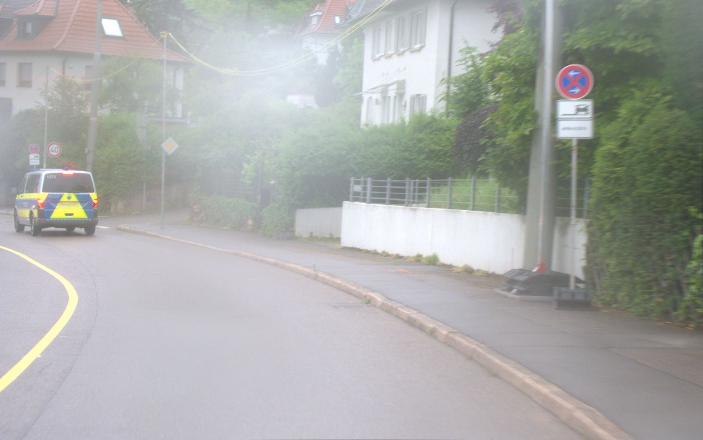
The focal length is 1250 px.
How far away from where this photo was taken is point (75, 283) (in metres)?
20.0

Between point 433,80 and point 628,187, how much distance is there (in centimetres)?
2660

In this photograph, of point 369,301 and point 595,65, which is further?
point 595,65

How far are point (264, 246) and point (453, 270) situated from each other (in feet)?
31.9

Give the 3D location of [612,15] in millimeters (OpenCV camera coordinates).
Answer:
(3384, -2540, 16097)

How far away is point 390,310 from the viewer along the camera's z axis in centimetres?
1533

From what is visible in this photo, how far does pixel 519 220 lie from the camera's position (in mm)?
19412

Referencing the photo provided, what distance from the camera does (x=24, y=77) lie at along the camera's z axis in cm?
7269

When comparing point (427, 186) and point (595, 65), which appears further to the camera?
point (427, 186)

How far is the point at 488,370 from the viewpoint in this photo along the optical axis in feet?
34.2

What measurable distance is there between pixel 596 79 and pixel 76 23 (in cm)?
6044

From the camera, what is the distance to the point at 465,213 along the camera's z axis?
22146mm

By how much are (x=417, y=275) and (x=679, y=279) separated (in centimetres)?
701

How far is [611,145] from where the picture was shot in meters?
16.1

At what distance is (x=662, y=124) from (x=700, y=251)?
5.19 feet

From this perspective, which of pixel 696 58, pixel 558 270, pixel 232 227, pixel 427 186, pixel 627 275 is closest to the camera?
pixel 696 58

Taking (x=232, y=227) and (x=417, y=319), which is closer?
(x=417, y=319)

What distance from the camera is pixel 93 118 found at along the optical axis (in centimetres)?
5911

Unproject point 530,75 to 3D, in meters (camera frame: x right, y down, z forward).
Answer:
(2.56, -1.96, 17.70)

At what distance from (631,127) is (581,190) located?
7.96 feet

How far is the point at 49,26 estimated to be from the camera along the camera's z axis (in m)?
72.4

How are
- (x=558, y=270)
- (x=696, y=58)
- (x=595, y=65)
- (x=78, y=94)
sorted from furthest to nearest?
(x=78, y=94)
(x=595, y=65)
(x=558, y=270)
(x=696, y=58)

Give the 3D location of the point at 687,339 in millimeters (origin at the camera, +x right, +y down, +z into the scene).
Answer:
(3209, 1161, 11883)
